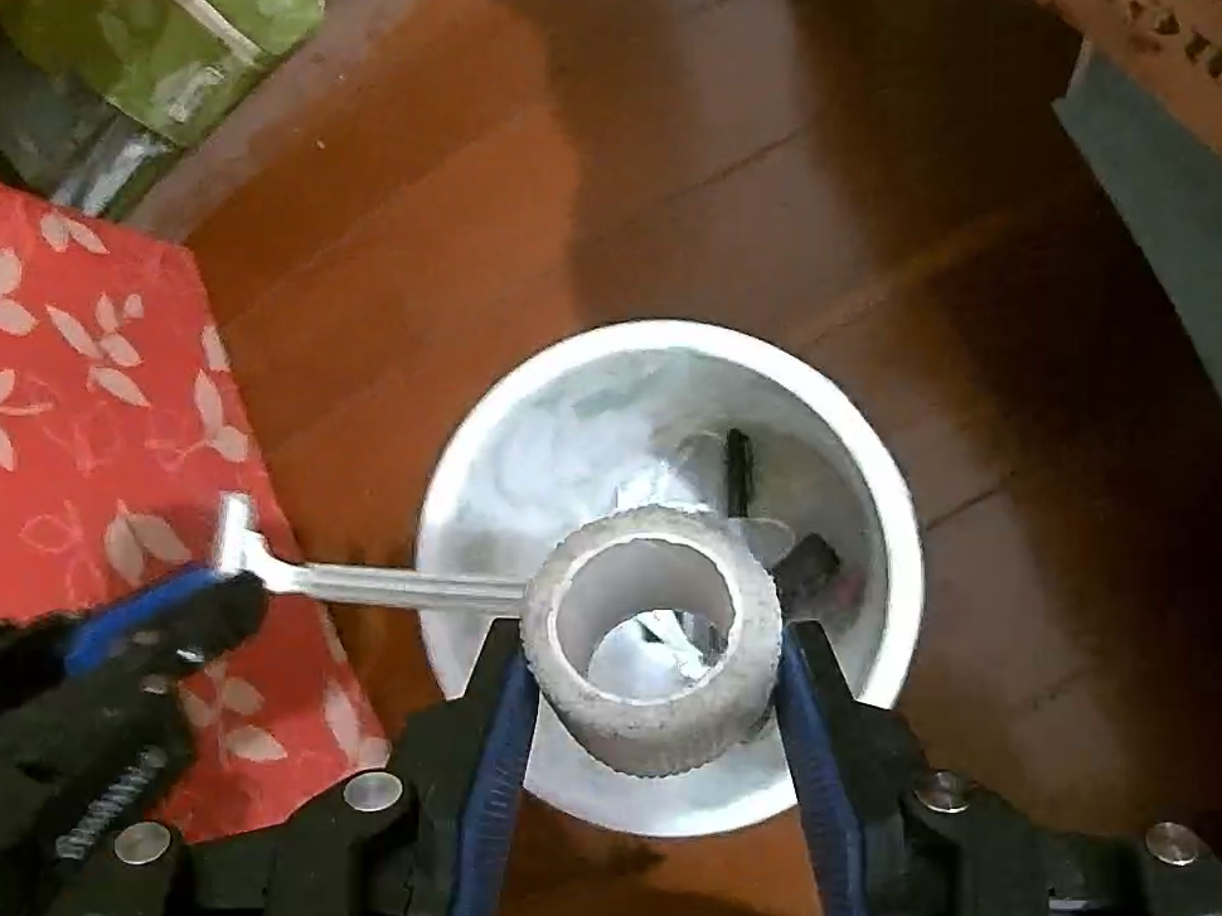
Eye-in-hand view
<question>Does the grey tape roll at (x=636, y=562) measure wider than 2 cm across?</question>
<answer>Yes.</answer>
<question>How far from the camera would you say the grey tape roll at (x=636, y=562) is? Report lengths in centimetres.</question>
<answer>12.7 cm.</answer>
